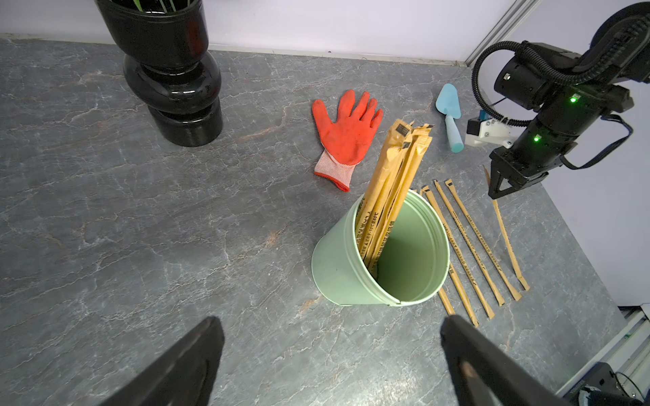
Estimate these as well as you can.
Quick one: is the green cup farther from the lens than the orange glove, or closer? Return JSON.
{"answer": "closer"}
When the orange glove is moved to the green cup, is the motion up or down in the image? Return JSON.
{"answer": "down"}
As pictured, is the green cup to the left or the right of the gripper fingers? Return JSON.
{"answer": "right"}
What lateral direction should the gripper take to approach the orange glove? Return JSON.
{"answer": "right"}
